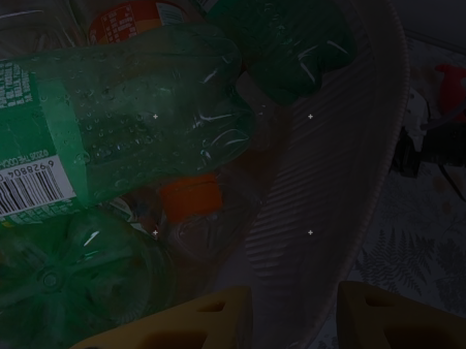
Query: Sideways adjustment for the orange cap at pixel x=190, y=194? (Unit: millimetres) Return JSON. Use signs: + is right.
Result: {"right_mm": -50}
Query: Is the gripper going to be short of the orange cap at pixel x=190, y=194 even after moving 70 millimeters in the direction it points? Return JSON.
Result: {"answer": true}
